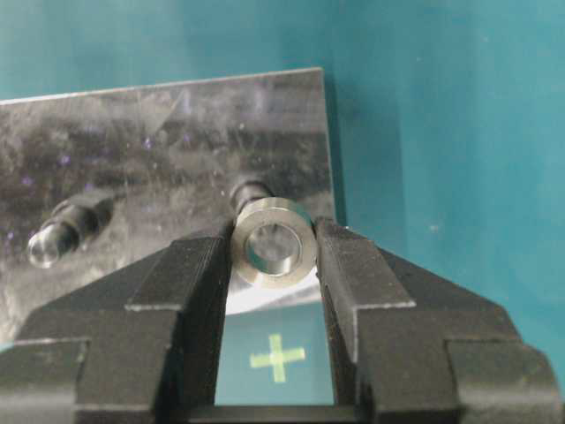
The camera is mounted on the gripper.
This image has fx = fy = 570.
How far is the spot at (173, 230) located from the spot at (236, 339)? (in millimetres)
71
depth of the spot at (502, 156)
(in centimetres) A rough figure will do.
27
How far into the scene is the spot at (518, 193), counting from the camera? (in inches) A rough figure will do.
11
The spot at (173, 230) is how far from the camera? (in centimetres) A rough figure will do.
24
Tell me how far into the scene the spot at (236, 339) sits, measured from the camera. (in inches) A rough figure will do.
11
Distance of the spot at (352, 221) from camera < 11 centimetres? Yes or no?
No
